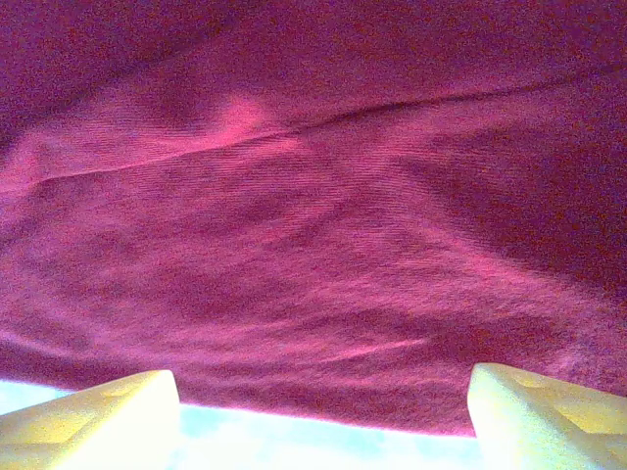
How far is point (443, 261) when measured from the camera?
0.099m

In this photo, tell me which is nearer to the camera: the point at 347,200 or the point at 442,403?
the point at 347,200

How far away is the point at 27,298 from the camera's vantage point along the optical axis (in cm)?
17.9

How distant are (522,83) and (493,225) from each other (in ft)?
0.104

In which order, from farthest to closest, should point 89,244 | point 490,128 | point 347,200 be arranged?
point 89,244, point 347,200, point 490,128

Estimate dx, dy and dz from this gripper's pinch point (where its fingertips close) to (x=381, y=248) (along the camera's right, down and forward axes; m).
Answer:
(0.016, -0.033, 0.010)

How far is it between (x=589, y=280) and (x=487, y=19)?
0.063 metres

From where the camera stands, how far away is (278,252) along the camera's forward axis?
11.5 centimetres

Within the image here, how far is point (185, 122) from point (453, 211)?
73 mm

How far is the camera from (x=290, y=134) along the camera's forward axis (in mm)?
95

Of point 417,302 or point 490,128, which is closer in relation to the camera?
point 490,128

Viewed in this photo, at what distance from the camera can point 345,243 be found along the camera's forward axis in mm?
106

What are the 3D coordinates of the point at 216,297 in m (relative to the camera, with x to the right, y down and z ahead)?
(-0.035, 0.022, 0.134)

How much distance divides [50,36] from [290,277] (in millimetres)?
95

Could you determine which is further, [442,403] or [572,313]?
[442,403]

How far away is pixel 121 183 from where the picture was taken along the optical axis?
4.83 inches

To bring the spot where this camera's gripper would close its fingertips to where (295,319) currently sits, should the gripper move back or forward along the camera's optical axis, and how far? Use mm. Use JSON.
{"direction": "forward", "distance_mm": 33}

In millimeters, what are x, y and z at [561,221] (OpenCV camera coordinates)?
(55, -3, 84)

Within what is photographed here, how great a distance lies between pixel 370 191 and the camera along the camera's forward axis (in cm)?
9.6

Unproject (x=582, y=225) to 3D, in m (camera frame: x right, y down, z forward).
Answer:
(0.059, -0.002, 0.083)

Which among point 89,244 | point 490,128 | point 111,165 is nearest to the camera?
point 490,128

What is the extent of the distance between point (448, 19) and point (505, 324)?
76 millimetres

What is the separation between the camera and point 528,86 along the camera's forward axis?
0.073 m

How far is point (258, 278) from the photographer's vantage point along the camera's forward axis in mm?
123

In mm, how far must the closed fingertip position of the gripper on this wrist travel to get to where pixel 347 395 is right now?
47

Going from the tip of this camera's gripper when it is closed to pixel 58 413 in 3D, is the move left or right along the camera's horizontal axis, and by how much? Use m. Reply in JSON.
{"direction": "left", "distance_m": 0.051}

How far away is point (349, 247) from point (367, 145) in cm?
3.0
